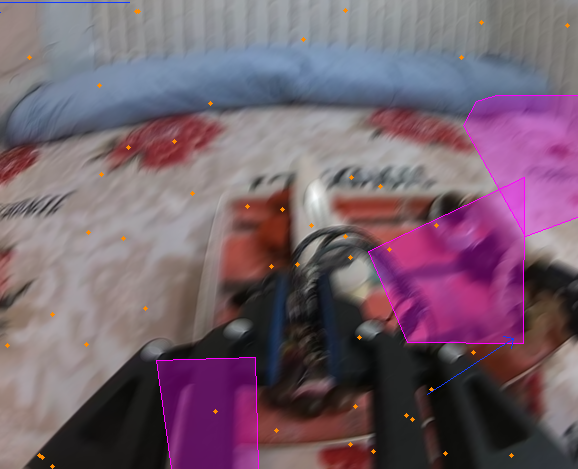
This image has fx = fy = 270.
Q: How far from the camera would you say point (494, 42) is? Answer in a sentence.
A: The camera is 781 millimetres from point (494, 42).
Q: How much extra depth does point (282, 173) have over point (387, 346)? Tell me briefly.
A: Around 302 millimetres deeper.
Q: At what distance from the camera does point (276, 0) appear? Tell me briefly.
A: 717 millimetres or so.
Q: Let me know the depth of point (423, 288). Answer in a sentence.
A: Its depth is about 224 millimetres.
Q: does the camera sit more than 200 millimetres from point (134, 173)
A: Yes.
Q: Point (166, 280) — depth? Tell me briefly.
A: 226 millimetres or so.
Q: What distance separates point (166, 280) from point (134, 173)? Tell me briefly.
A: About 239 millimetres apart.
